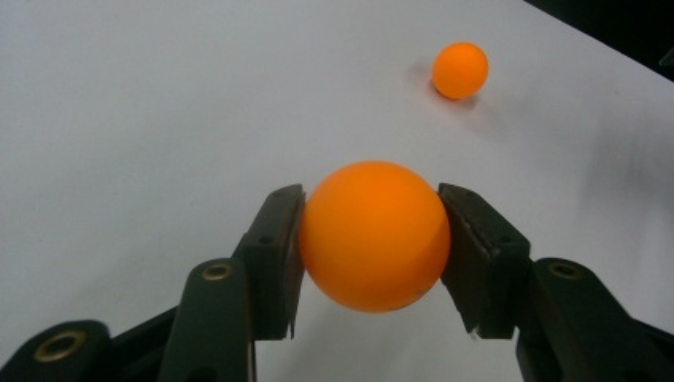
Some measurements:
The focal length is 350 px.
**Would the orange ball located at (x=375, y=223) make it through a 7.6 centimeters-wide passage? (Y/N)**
Y

